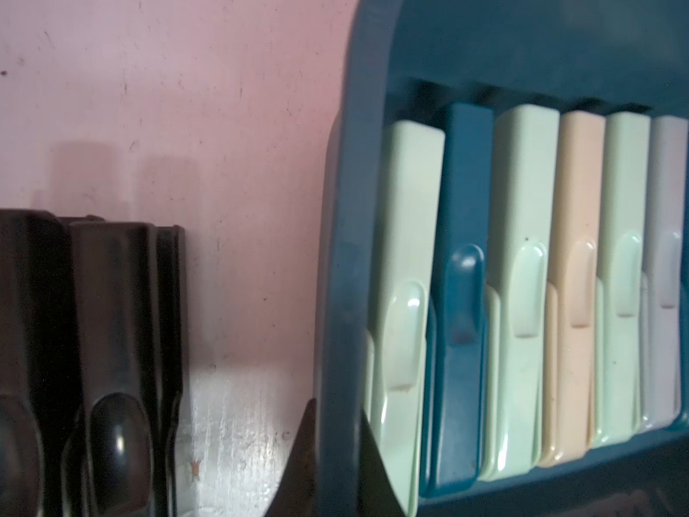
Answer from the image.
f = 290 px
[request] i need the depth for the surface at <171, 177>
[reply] approx. 11.2 cm
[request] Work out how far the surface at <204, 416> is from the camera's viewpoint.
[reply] approx. 12.0 cm
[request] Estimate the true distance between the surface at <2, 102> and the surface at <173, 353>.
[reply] approx. 10.3 cm
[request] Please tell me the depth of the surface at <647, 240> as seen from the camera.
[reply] approx. 14.6 cm
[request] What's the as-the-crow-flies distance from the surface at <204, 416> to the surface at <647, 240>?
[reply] approx. 21.5 cm
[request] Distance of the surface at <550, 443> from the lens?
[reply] approx. 13.1 cm
